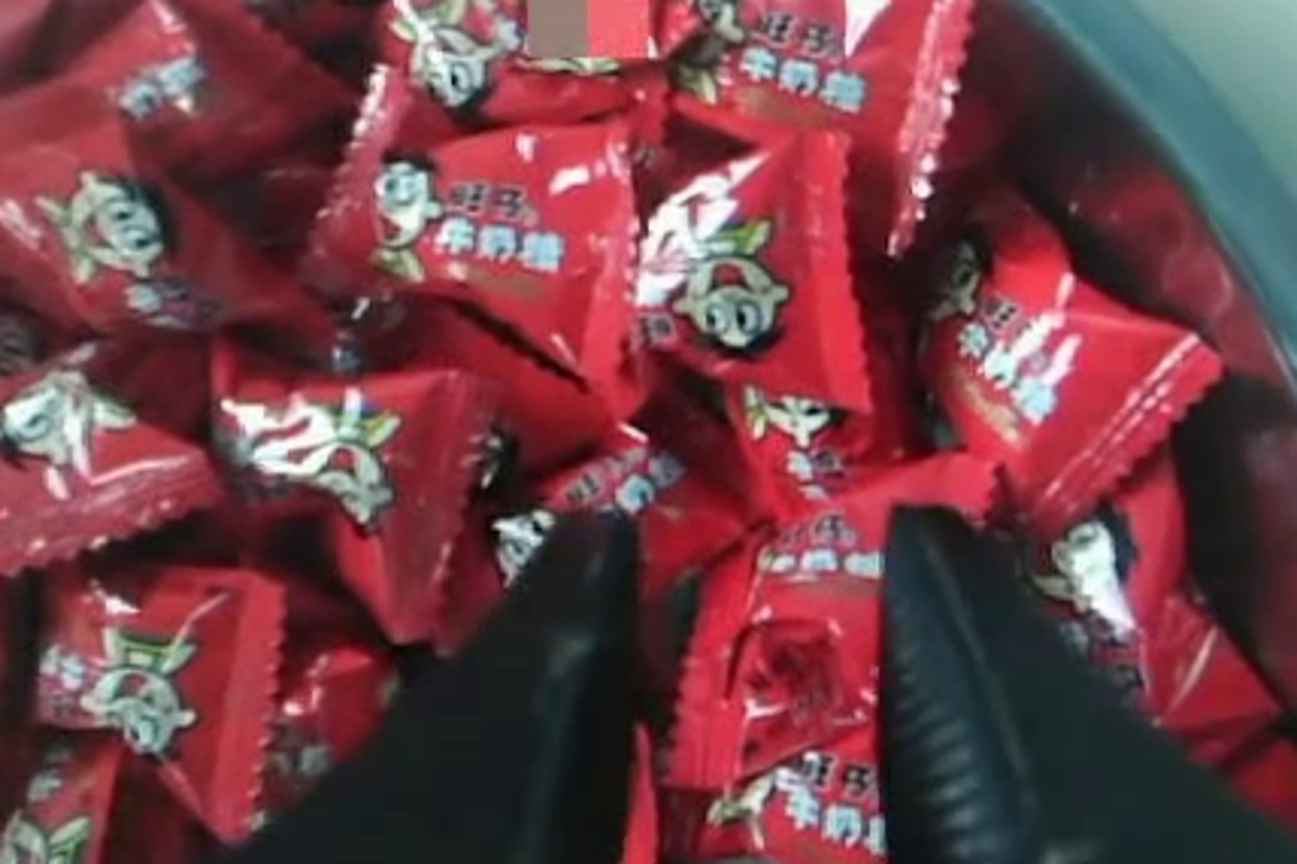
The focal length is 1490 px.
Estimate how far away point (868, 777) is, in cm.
15.5
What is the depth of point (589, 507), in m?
0.177
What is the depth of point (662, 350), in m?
0.168
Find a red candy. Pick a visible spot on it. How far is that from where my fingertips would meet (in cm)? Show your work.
Where the fingertips would meet: pixel (761, 612), depth ≈ 12.0 cm
Red candy: pixel (1059, 383), depth ≈ 16.4 cm
Ahead = object depth - fingertip depth = 16.4 - 12.0 = 4.4 cm
Right of the fingertips ≈ 3.2 cm
Down from the fingertips ≈ -1.4 cm
Straight-line distance = sqrt(ahead^2 + right^2 + down^2) = sqrt(4.4^2 + 3.2^2 + (-1.4)^2) = 5.6 cm
